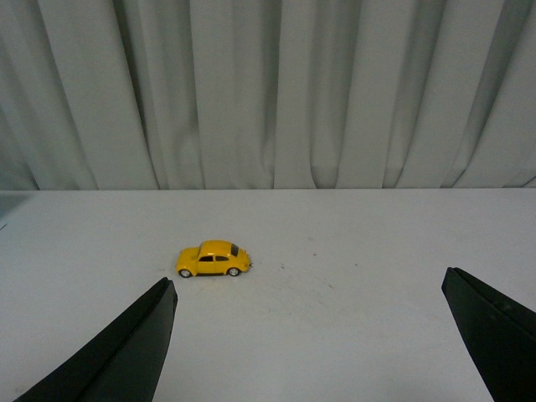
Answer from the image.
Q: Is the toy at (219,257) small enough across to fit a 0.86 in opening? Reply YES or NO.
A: NO
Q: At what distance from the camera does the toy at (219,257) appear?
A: ~446 mm
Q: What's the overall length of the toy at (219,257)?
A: ~98 mm
